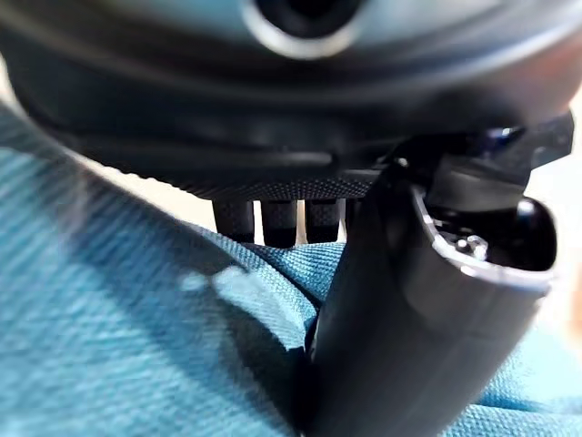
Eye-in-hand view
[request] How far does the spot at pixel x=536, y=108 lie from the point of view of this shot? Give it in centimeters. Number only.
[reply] 5.4
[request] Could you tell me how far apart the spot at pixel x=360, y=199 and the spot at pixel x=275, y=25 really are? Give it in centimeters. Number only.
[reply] 7.3
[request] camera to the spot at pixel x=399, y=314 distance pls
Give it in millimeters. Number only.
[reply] 65
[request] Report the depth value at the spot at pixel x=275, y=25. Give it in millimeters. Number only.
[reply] 45
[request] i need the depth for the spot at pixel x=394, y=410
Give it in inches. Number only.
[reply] 3.1
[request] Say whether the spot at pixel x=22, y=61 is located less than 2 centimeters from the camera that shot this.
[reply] no
